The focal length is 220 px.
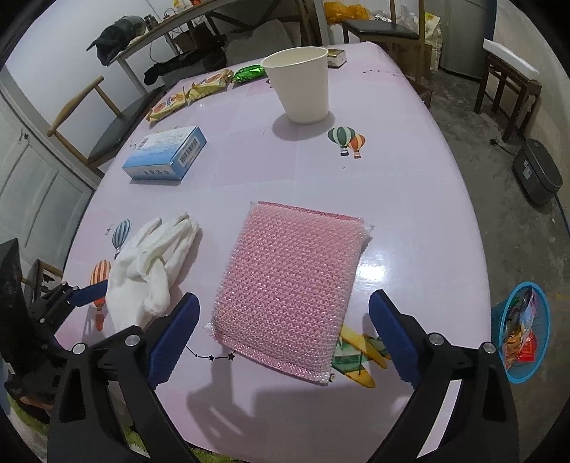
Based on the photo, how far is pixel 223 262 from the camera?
17.9 cm

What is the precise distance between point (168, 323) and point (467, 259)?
202 millimetres

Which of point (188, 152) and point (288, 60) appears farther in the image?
point (188, 152)

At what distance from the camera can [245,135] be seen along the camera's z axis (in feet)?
0.832

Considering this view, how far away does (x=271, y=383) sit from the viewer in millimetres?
126

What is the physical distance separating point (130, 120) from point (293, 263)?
0.945 metres

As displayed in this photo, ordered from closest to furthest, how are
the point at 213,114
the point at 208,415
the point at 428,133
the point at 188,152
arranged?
the point at 208,415
the point at 428,133
the point at 188,152
the point at 213,114

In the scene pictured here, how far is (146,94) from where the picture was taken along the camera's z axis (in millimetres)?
761

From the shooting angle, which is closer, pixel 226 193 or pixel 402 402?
pixel 402 402

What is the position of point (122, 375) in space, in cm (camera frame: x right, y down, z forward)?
(-5.2, 4.5, 4.5)

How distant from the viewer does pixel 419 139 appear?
0.624 feet

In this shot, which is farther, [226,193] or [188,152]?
[188,152]

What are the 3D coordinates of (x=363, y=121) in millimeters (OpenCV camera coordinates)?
(95, -133, 218)

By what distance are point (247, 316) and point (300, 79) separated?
0.700ft

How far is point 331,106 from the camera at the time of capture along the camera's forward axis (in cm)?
24.5

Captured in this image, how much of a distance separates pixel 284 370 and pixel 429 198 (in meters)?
0.176

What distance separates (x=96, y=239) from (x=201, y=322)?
0.830ft

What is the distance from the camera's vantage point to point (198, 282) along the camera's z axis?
0.177 m

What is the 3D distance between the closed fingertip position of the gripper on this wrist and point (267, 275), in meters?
0.016

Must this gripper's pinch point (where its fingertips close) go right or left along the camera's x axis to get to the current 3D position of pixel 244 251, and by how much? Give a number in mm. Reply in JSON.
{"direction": "left", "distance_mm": 26}

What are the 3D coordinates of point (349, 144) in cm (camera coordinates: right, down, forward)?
(7.0, -9.5, 20.6)

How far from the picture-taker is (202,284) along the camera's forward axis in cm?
17.5

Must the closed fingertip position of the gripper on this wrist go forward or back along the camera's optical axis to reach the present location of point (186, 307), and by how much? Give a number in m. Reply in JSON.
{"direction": "back", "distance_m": 0.033}

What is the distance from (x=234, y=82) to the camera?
33.3cm

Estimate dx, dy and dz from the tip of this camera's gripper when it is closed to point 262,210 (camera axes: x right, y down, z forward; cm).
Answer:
(-1.5, -5.5, 2.9)

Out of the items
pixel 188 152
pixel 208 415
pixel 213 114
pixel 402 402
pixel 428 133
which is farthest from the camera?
pixel 213 114

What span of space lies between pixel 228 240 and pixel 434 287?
0.171 metres
